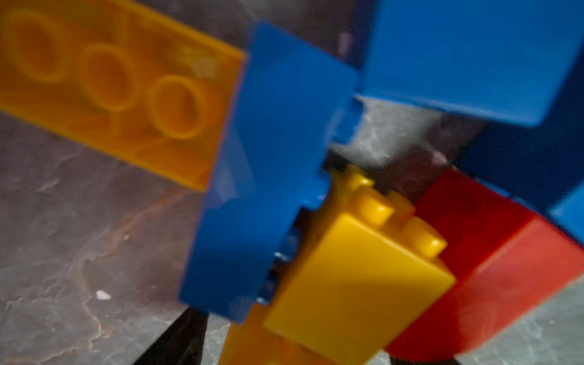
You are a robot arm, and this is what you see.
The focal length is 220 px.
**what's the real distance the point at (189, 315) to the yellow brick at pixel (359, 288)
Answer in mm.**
The distance is about 66 millimetres.

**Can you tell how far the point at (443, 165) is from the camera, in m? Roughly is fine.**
It's about 0.07 metres away.

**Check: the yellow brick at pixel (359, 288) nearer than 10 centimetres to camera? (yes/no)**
Yes

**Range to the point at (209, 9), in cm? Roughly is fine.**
The camera is 6 centimetres from the point at (209, 9).

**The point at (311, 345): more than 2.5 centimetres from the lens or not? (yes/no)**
Yes

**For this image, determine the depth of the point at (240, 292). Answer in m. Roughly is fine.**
Around 0.06 metres.

